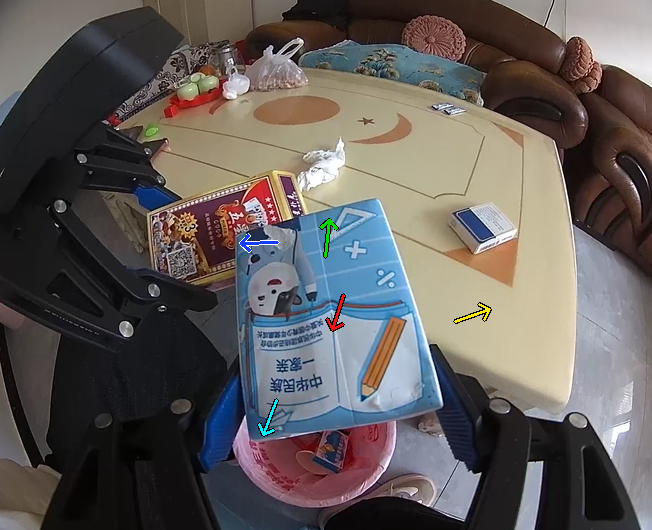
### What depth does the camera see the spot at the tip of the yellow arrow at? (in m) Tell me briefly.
Roughly 0.291 meters.

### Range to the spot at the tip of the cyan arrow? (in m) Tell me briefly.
Close to 0.079 meters.

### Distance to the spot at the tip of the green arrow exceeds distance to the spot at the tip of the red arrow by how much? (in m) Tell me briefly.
Just about 0.022 meters.

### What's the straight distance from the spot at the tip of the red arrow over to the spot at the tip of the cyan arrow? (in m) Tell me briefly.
They're about 0.042 meters apart.

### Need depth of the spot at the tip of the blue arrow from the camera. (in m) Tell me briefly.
Its depth is about 0.116 meters.

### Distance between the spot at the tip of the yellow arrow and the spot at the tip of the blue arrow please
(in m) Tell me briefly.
About 0.288 meters.

